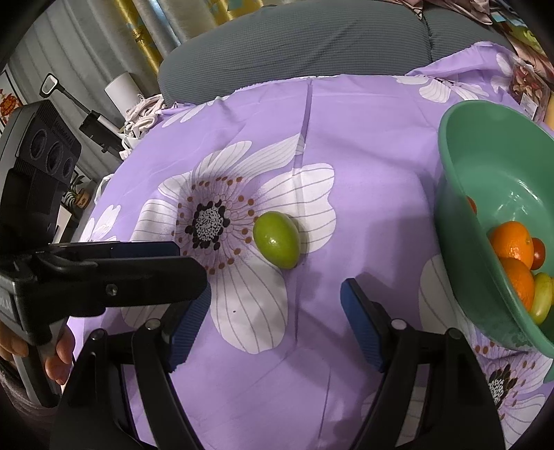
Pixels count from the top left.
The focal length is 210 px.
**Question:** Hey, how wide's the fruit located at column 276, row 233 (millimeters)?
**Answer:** 32 millimeters

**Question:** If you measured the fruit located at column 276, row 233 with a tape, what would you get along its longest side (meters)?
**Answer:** 0.05 meters

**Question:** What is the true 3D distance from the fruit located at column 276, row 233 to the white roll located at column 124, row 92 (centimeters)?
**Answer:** 119 centimeters

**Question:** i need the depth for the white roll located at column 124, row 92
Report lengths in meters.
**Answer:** 0.71 meters

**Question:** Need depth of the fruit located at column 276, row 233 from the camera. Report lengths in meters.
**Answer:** 0.15 meters

